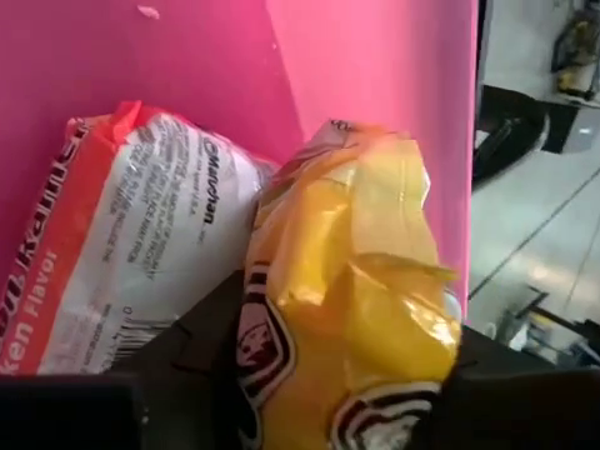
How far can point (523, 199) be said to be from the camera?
297.0cm

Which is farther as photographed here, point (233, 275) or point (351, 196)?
point (233, 275)

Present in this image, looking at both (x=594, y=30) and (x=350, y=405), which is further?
(x=594, y=30)

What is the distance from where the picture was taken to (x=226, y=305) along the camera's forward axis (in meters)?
0.081

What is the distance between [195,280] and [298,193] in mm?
35

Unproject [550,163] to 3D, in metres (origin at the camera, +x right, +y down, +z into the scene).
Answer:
(1.793, -0.445, 3.043)

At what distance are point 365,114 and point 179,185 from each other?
9.9cm

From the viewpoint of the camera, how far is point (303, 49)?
14.8 cm

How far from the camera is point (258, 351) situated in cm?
6.9

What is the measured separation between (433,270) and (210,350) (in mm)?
38

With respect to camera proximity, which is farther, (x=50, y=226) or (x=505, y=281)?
(x=505, y=281)

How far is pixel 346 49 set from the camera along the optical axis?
0.510 ft

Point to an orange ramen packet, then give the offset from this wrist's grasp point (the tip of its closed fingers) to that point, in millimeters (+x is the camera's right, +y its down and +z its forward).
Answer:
(110, 238), offset (-43, -15, -26)

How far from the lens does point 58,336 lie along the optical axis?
0.275ft

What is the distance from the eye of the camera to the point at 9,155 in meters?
0.101

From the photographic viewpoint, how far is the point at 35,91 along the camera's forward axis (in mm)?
100

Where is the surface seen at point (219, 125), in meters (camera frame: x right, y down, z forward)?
(-0.028, -0.035, 0.140)

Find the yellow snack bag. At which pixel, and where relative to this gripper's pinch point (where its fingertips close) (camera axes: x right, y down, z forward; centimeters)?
(353, 311), offset (0.6, -0.5, -4.8)

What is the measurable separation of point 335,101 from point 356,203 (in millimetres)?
101
